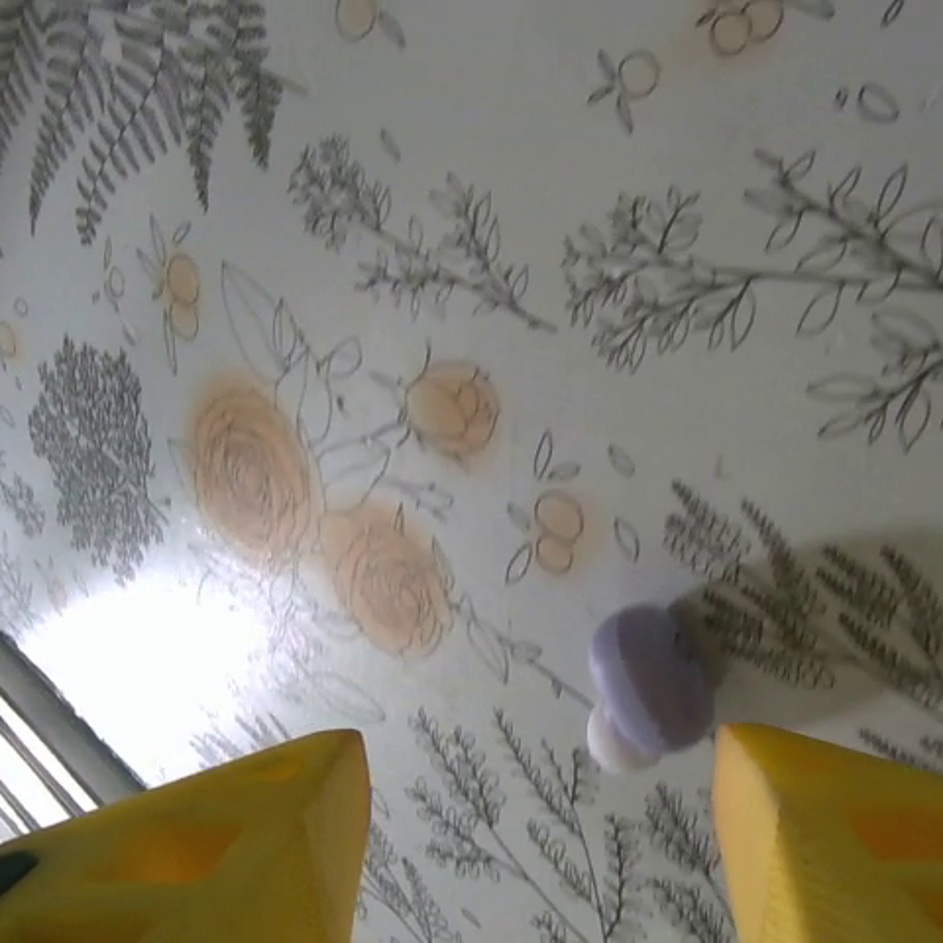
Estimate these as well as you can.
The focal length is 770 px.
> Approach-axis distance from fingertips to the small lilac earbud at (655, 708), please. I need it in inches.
approximately 0.5 in
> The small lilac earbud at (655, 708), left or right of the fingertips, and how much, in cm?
1.6 cm right
